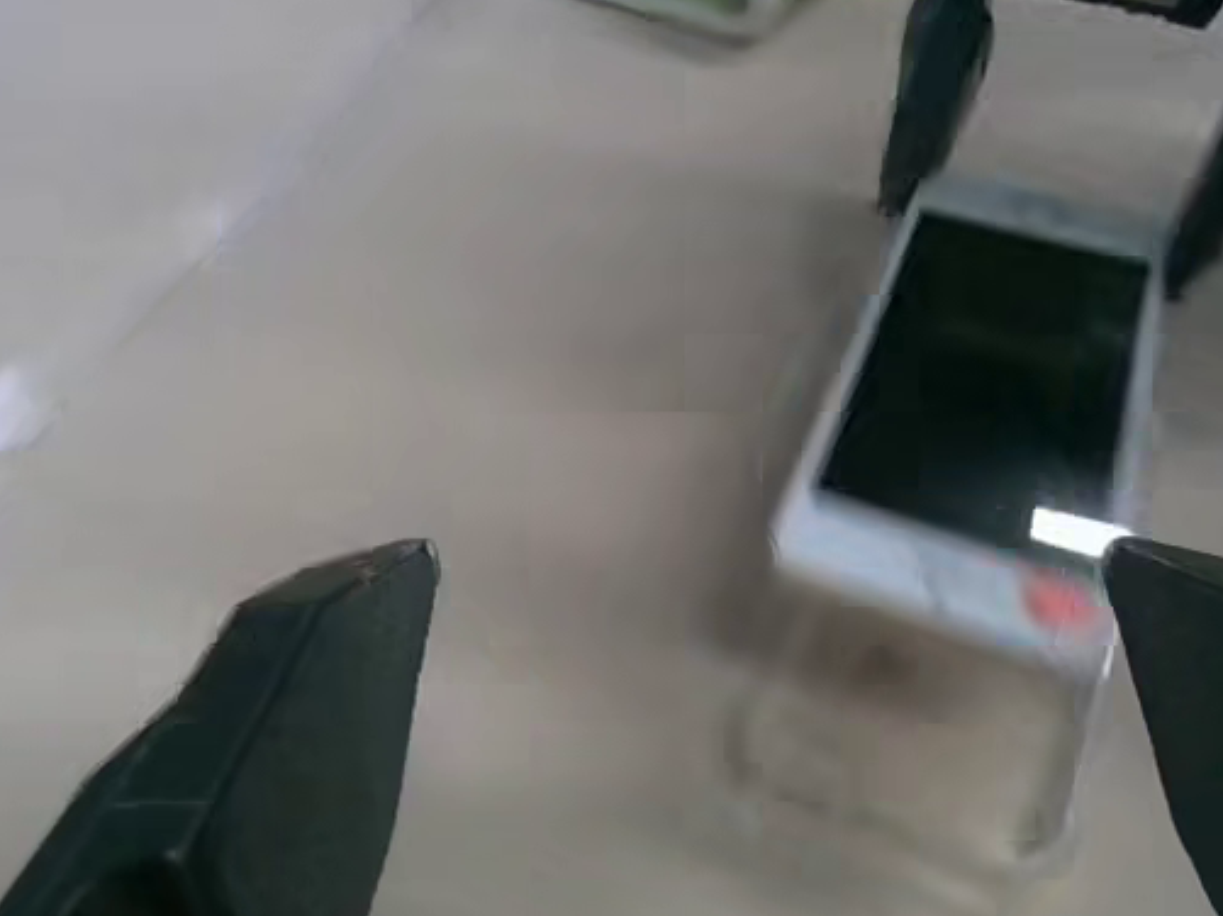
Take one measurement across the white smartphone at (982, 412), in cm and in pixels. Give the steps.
Actual span: about 5.7 cm
Edge pixels: (839, 373), (1137, 455)
Apparent span = sqrt((1137 - 839)^2 + (455 - 373)^2) = 309 px
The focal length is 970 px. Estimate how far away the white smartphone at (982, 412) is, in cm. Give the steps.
Distance from the camera = focal length * actual span / apparent span = 970 * 5.7 / 309 = 17.9 cm
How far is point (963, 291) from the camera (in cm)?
20.8
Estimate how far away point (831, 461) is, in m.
0.172
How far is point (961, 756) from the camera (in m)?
0.176
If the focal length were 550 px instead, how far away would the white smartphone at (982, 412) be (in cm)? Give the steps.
Distance from the camera = focal length * actual span / apparent span = 550 * 5.7 / 309 = 10.1 cm
